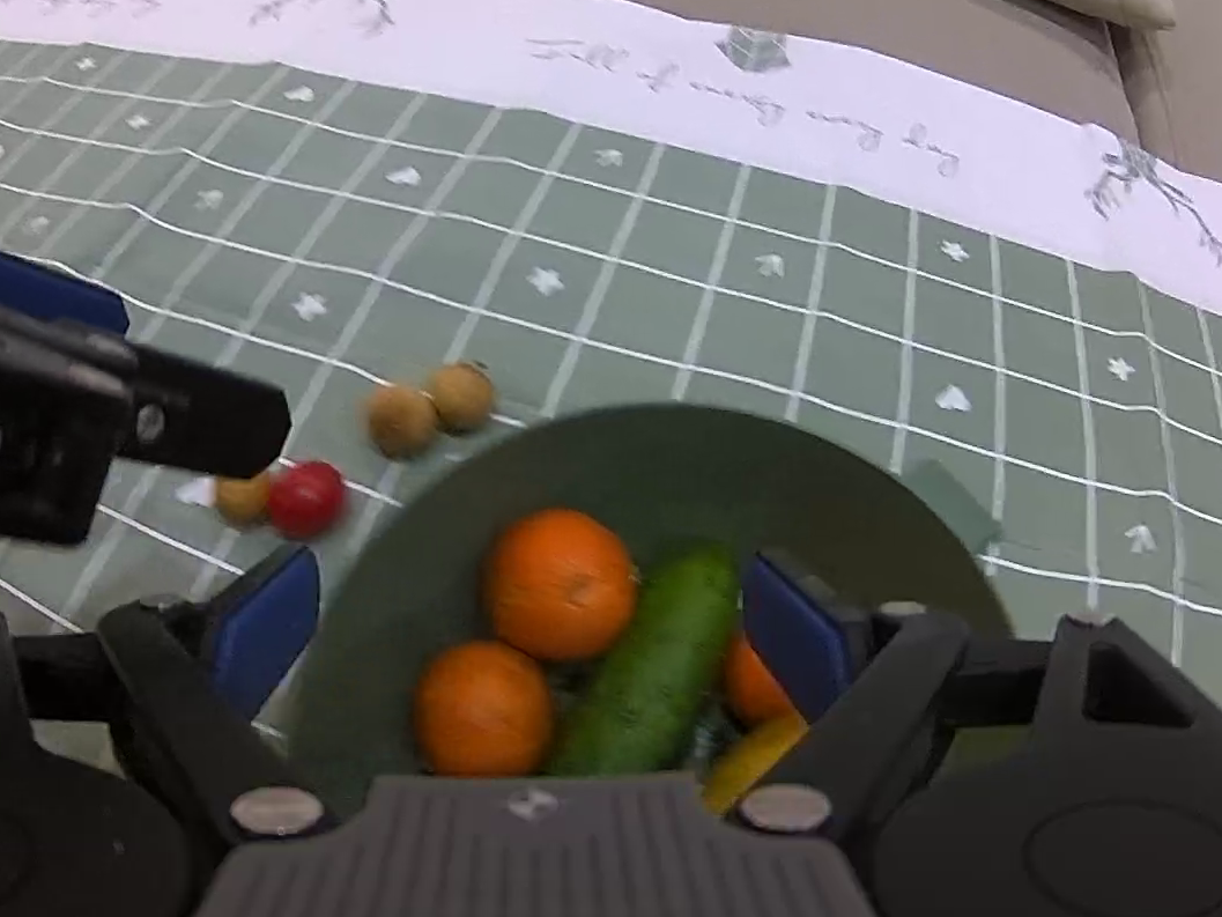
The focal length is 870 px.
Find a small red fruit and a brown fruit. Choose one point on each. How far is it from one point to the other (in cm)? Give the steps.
Small red fruit: pixel (305, 496), depth ≈ 29.6 cm
Brown fruit: pixel (402, 418), depth ≈ 31.8 cm
Difference in the image plane ≈ 4.2 cm
Depth difference = 31.8 − 29.6 = 2.2 cm
Distance = √(difference in the image plane² + depth difference²) = √(4.2² + 2.2²) = 4.7 cm
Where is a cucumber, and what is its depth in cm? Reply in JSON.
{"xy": [634, 720], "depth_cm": 22.9}
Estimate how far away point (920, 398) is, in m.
0.343
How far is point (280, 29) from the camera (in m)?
0.535
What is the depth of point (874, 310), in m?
0.376
